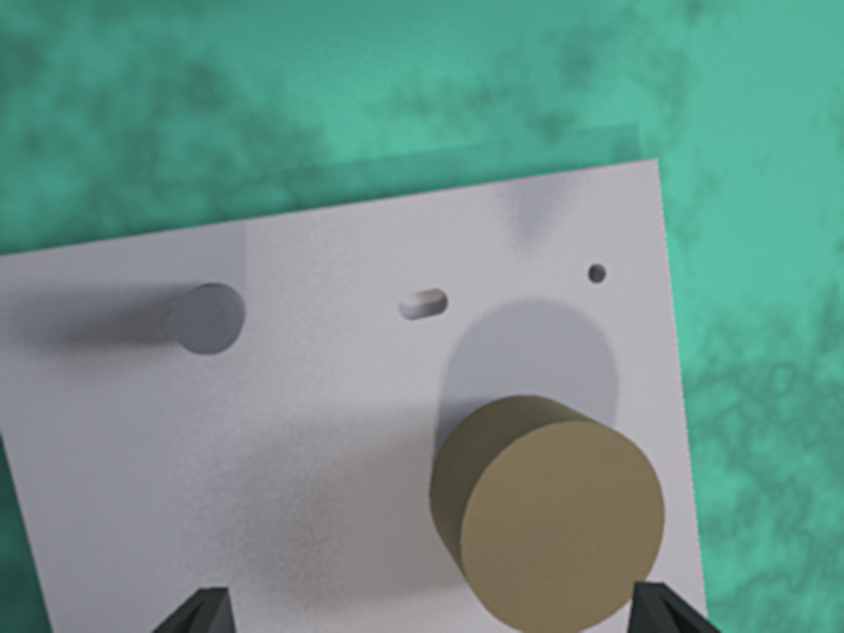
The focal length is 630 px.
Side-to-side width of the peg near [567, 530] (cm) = 4.6
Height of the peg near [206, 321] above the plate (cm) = 1.8
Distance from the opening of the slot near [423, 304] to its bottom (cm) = 0.3
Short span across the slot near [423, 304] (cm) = 0.6
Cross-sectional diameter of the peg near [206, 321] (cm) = 1.3
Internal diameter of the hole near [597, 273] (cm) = 0.5
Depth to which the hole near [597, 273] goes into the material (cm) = 0.6
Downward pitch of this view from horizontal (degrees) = 75
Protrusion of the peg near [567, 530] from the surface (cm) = 2.5
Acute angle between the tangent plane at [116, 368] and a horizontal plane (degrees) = 0
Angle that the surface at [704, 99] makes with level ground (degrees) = 0
